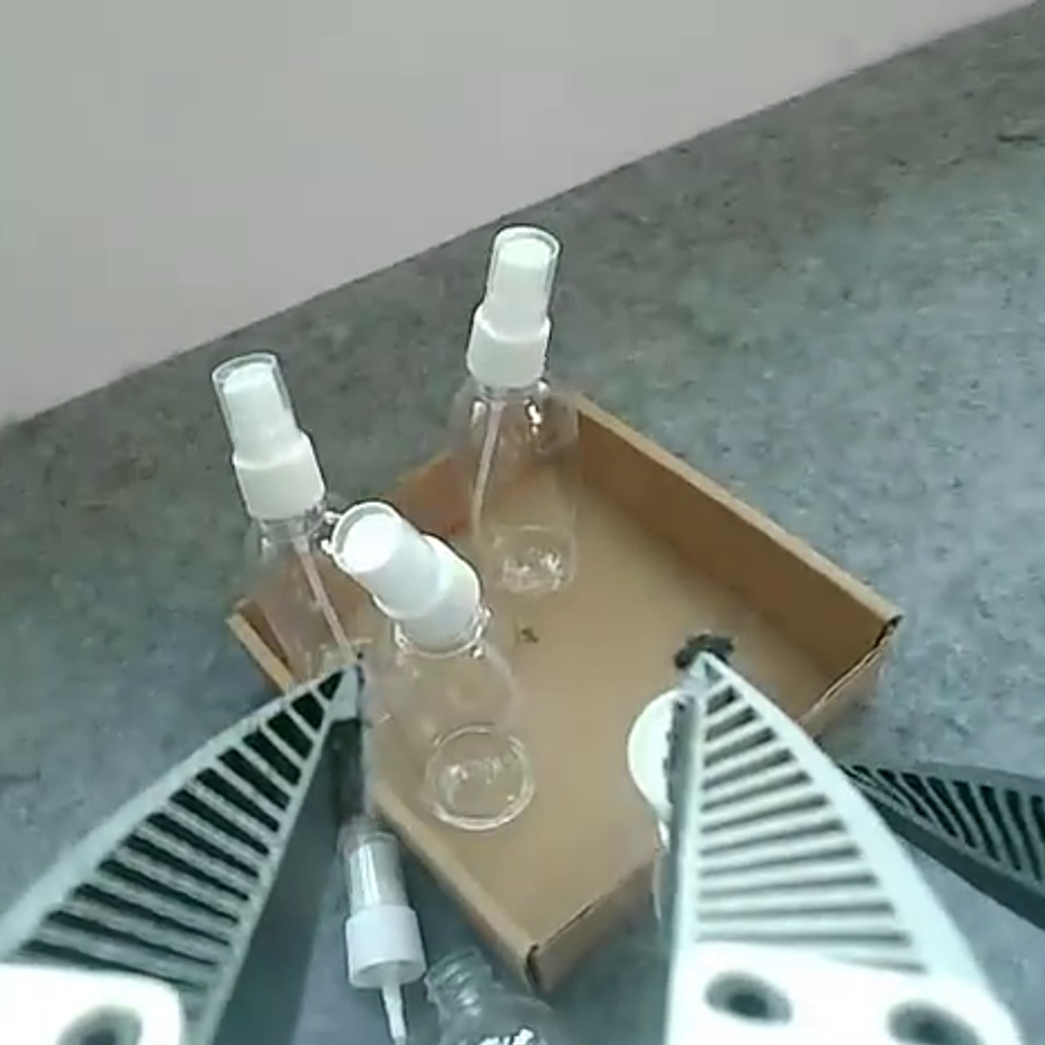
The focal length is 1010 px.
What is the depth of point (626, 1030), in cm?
28.0
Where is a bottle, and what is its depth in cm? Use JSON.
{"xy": [514, 425], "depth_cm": 30.9}
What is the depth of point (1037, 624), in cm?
32.7
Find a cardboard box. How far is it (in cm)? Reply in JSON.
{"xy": [677, 563], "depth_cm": 36.2}
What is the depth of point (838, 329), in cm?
41.2
